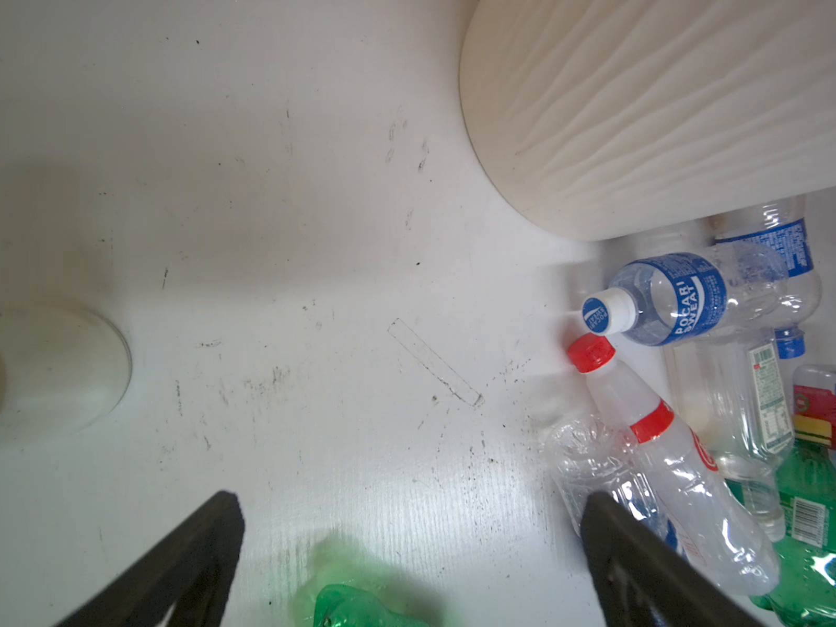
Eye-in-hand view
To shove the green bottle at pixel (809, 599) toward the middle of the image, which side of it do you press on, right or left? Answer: right
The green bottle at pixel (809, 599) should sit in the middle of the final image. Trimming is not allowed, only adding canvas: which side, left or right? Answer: right
